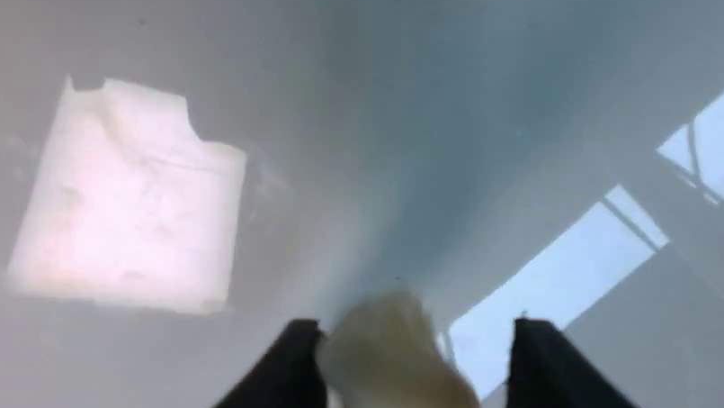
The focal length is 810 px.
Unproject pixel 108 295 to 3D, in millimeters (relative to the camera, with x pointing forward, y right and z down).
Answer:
(150, -46, 16)

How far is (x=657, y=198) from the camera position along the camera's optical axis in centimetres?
15.5

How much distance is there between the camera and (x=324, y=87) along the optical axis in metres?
0.14

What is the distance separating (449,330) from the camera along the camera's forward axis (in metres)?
0.16

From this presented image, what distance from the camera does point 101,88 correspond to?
0.435 ft

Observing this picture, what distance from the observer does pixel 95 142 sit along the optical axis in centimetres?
13.7

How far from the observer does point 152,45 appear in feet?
0.43

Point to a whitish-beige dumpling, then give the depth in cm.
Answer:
[402, 383], 12.2 cm

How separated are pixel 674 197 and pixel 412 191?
0.05m

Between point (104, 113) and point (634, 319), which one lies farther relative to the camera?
point (634, 319)

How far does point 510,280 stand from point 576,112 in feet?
0.12

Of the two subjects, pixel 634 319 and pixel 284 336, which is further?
pixel 634 319

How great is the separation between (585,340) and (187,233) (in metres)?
0.08

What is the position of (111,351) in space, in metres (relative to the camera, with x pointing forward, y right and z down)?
(0.156, -0.047, 0.027)

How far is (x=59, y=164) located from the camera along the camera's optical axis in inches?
5.42

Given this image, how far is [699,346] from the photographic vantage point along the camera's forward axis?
17.2 cm

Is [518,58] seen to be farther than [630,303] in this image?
No

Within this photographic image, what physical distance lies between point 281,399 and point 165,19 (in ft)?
0.22
